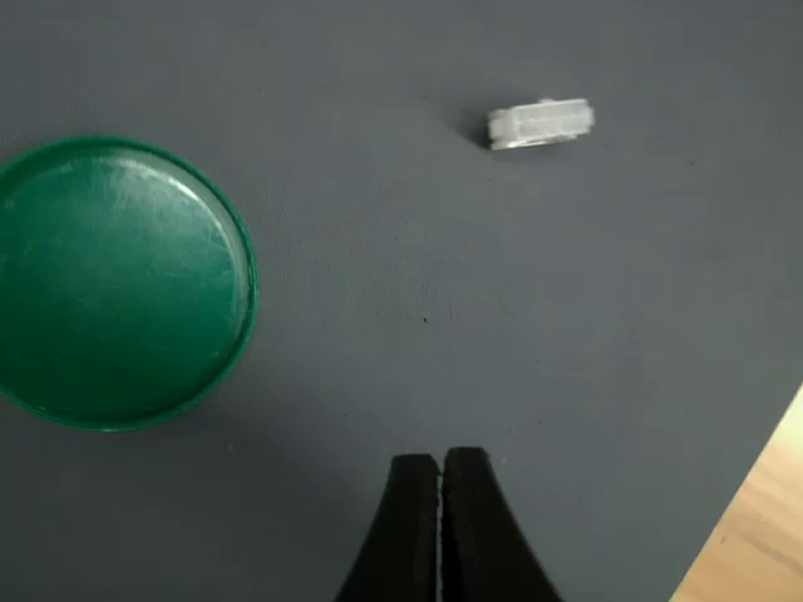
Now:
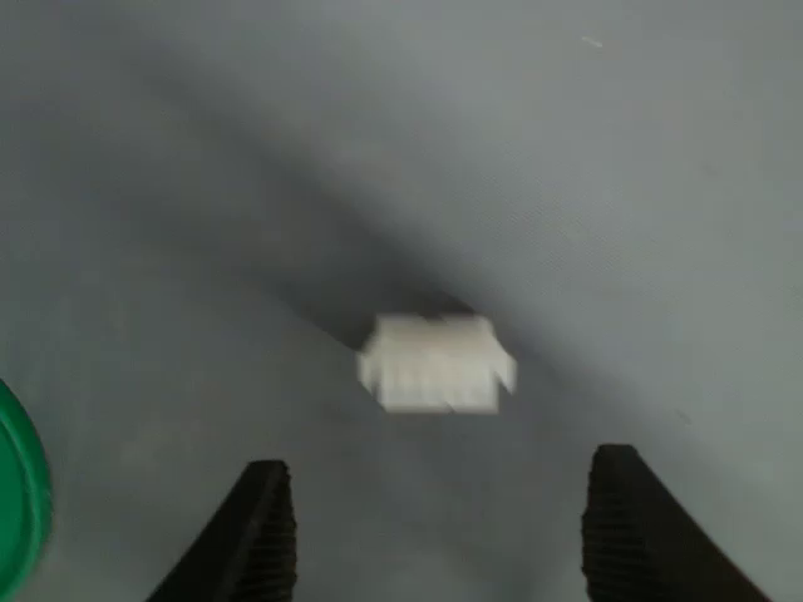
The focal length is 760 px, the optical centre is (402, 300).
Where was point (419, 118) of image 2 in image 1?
out of view
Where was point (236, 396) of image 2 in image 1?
[394, 178]
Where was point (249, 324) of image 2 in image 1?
[401, 120]
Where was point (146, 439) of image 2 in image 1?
[331, 219]
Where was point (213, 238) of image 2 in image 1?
[375, 57]
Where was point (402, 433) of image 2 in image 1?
[510, 195]
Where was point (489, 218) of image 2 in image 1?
[553, 30]
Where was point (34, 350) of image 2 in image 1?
[251, 153]
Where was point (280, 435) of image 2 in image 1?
[426, 206]
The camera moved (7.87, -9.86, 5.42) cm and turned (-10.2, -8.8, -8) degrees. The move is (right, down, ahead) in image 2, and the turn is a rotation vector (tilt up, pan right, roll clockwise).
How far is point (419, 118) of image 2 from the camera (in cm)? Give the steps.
Same point in image 1: out of view, so can't triangulate
Depth ≈ 15.2 cm
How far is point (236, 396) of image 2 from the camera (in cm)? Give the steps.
Same point in image 1: (394, 178)
Lens distortion: small
With the camera's turn undone = (394, 178) rotated by (10.2, 8.8, 8) degrees = (542, 40)
Disparity in y = 40 - 396 = -356 px
Pixels from centre = 40 - 300 = -260 px
Depth = (focal length * move down - pixels from centre * move ahead) / disparity = (760 * (-9.86) - (-260) * 5.42) / (-356) = (-7493.6 - (-1409.2)) / (-356) = -6084.4 / (-356) = 17.1 cm
